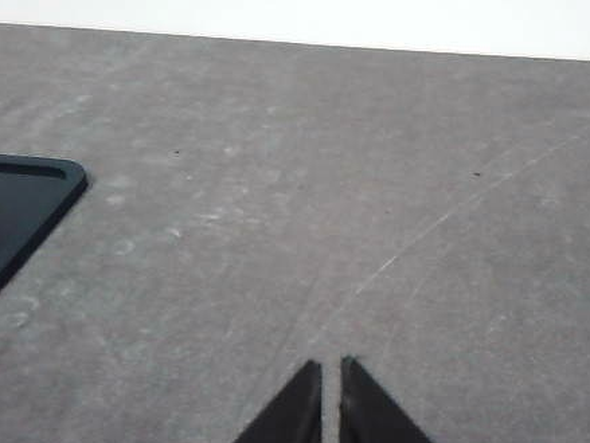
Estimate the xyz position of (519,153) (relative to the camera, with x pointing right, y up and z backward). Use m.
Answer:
(0.178, 0.054, -0.474)

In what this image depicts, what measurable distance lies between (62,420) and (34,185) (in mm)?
204

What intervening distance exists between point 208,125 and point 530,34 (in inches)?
15.46

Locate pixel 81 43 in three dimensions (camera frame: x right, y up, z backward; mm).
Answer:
(-233, 195, -688)

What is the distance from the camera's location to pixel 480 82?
24.15 inches

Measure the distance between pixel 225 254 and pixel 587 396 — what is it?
20.4 cm

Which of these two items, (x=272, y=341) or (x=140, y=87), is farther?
(x=140, y=87)

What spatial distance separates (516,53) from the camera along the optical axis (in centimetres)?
68.4

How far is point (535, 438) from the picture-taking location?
0.25 metres

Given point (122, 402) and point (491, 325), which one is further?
point (491, 325)

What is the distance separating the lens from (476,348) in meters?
0.29

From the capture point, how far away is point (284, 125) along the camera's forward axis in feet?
1.69

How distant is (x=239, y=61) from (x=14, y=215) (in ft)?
1.10

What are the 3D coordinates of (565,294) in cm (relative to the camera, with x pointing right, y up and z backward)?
(14.9, -4.0, -32.8)

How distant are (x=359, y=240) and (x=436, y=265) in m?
0.05

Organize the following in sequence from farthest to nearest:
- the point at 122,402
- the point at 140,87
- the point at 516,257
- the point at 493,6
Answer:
the point at 493,6
the point at 140,87
the point at 516,257
the point at 122,402

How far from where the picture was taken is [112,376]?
0.913ft

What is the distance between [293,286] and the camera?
0.33 m

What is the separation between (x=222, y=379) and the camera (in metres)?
0.28

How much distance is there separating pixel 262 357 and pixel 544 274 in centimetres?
17.2

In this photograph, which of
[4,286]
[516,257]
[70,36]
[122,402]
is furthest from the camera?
[70,36]

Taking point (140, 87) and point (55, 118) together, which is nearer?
point (55, 118)

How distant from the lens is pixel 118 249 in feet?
1.19
